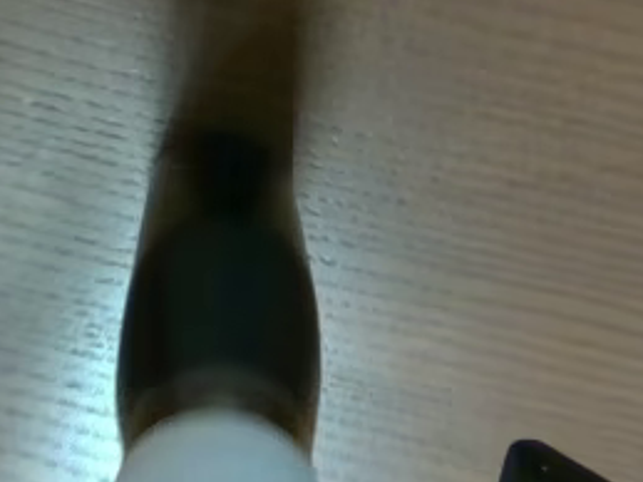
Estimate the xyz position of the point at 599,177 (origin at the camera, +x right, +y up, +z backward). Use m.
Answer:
(0.061, 0.015, -0.201)

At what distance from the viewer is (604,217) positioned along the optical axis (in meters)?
0.21

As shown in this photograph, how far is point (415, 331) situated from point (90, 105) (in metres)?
0.10

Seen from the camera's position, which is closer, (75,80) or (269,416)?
(269,416)

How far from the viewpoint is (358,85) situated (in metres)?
0.18

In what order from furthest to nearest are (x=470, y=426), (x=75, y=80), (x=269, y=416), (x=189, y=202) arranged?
(x=470, y=426) > (x=75, y=80) > (x=189, y=202) > (x=269, y=416)

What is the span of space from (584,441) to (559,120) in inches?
3.60

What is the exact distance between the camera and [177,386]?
0.11 metres

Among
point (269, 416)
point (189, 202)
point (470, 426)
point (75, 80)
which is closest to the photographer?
point (269, 416)

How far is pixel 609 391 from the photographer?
229 mm

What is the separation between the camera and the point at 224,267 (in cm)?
12.9

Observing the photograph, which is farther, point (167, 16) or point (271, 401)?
point (167, 16)

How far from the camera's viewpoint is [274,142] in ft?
0.61

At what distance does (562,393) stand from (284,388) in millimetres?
131

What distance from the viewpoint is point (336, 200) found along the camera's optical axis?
195 millimetres

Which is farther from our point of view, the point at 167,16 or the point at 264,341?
the point at 167,16

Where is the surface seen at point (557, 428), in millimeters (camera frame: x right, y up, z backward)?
(60, -49, -233)

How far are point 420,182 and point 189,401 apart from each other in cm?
10.2

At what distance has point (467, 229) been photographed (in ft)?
0.67

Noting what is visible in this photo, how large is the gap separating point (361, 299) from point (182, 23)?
81 mm

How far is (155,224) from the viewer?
0.15 m

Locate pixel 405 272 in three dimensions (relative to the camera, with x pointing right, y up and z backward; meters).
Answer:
(0.019, -0.007, -0.206)
